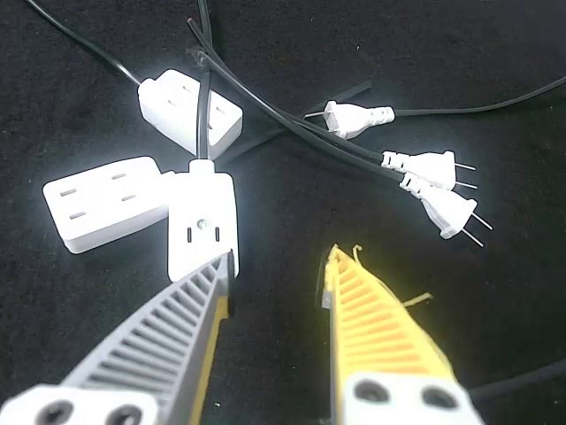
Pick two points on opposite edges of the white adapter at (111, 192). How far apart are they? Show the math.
Physical size ≈ 3.3 cm
Opposite edges: (102, 166), (128, 234)
Size in pixels = √((128 − 102)² + (234 − 166)²) = 73 px
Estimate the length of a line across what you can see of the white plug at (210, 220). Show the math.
Physical size ≈ 2.9 cm
Opposite edges: (169, 220), (236, 220)
Size in pixels = 236 − 169 = 67 px
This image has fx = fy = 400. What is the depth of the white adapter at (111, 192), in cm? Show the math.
Depth = focal length × physical size / size in pixels = 400 × 3.3 / 73 = 18.1 cm
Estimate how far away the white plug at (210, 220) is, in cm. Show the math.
Depth = focal length × physical size / size in pixels = 400 × 2.9 / 67 = 17.3 cm
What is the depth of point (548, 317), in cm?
19.7
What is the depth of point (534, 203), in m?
0.23
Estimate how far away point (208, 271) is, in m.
0.12
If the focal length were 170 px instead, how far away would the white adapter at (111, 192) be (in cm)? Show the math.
Depth = focal length × physical size / size in pixels = 170 × 3.3 / 73 = 7.7 cm
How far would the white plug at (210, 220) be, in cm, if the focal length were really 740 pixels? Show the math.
Depth = focal length × physical size / size in pixels = 740 × 2.9 / 67 = 32.0 cm
